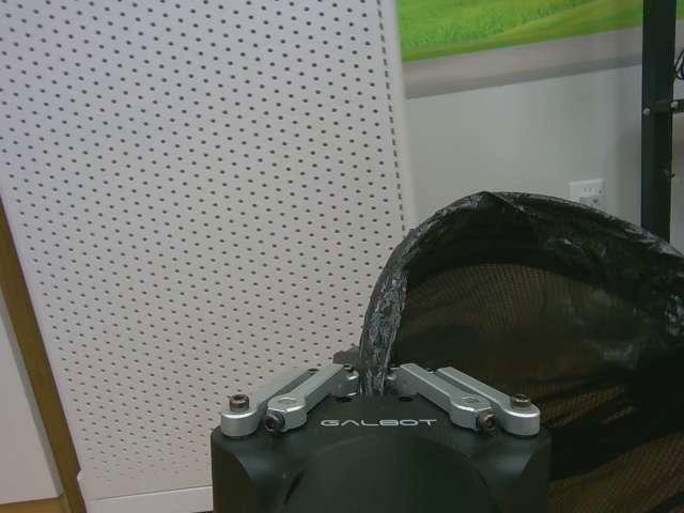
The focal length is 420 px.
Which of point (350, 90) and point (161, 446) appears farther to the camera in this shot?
point (161, 446)

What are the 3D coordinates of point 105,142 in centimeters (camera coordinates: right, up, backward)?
(-30.3, 15.3, -53.0)

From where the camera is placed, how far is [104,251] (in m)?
0.558

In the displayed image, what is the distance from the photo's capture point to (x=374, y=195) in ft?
1.786

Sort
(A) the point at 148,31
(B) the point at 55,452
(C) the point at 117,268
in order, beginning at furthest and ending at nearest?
(B) the point at 55,452 > (C) the point at 117,268 > (A) the point at 148,31

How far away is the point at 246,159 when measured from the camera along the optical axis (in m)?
0.535

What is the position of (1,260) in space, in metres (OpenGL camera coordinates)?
(-0.511, 0.005, -0.622)

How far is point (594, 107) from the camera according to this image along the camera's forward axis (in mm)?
1017

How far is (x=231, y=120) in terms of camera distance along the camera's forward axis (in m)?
0.525

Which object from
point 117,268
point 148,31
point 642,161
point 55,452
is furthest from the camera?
point 642,161

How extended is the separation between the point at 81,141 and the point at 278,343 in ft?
1.196

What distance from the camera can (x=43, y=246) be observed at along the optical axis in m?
0.557

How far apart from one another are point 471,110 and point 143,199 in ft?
2.633

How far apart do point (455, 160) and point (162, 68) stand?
0.737m

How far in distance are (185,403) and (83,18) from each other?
1.685 ft

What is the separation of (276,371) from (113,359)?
23.0 cm

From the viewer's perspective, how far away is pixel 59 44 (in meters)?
0.507

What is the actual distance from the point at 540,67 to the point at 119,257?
1.002 metres

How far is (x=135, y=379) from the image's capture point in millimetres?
595

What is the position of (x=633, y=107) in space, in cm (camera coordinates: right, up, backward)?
(70.6, 38.1, -101.6)

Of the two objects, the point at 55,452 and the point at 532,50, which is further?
the point at 532,50

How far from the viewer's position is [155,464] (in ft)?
2.040

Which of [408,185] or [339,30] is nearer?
[339,30]
